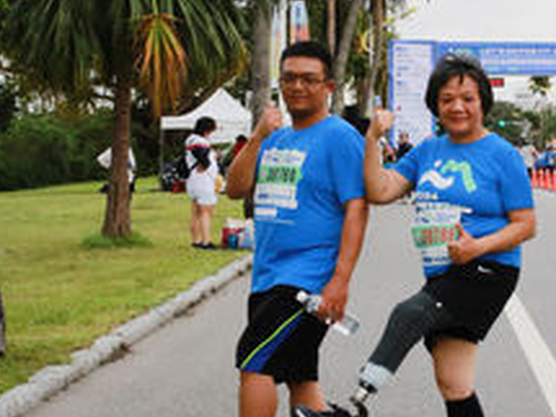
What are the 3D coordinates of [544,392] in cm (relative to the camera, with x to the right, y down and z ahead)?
(155, 108, 613)

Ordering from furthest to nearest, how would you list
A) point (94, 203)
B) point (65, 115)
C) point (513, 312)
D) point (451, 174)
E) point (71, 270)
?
point (94, 203), point (65, 115), point (71, 270), point (513, 312), point (451, 174)

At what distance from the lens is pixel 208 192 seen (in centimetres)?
1652

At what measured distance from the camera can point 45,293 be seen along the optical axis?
11.1 meters

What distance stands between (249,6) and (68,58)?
10.8 ft

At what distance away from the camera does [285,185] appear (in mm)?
4170

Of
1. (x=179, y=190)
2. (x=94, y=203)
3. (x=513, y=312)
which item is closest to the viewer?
(x=513, y=312)

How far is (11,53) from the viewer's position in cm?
1511

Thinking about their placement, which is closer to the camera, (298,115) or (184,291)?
(298,115)

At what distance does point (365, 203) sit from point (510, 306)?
5904 mm

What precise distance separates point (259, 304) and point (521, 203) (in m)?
1.07

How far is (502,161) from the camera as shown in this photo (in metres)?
3.89

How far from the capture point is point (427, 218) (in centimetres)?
389

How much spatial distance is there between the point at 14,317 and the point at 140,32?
6169 millimetres

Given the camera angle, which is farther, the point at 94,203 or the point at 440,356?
the point at 94,203

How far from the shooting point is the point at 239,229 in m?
16.0

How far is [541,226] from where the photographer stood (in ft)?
68.9

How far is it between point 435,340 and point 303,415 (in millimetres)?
554

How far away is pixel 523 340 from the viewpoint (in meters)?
7.92

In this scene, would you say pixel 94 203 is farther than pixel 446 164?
Yes

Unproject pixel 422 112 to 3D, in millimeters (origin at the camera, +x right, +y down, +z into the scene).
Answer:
(4823, -3198, 35601)

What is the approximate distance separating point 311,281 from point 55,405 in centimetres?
301

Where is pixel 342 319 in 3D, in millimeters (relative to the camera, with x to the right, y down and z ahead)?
(241, 411, 3990)
